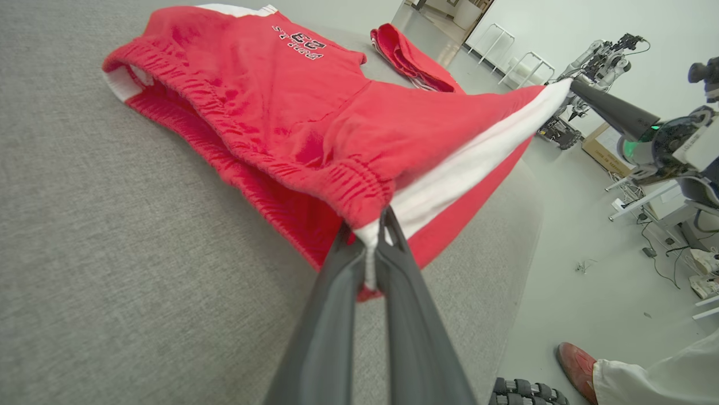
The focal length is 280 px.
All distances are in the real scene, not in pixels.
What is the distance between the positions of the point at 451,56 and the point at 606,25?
1.54 metres

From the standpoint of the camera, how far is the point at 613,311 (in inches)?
42.24

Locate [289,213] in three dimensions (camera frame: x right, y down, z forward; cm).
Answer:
(-3.6, 0.6, 14.4)

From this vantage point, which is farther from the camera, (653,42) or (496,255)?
(653,42)

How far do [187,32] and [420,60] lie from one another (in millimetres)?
374

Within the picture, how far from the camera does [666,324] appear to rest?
1221mm

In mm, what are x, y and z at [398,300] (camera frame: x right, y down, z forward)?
(9, 23, 67)

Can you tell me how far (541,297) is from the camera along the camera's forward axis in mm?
926

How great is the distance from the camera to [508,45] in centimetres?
333.2

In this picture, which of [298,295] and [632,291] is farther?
[632,291]

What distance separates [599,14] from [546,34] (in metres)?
0.49

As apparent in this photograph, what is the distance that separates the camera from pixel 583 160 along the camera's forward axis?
259.9cm

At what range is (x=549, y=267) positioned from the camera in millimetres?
1071

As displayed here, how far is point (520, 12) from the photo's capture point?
3.18 metres

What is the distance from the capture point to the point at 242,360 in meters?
0.12

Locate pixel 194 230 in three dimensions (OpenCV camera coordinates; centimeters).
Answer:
(-7.9, 1.4, 13.4)

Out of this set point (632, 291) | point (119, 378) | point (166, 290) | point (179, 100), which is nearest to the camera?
point (119, 378)

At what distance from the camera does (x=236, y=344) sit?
118mm

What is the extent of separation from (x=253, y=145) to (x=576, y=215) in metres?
1.93

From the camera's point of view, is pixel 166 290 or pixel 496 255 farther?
pixel 496 255

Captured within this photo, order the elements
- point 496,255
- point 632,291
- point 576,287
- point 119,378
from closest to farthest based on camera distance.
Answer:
point 119,378 < point 496,255 < point 576,287 < point 632,291

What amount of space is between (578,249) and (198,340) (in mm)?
1624

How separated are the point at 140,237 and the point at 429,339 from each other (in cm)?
12.7
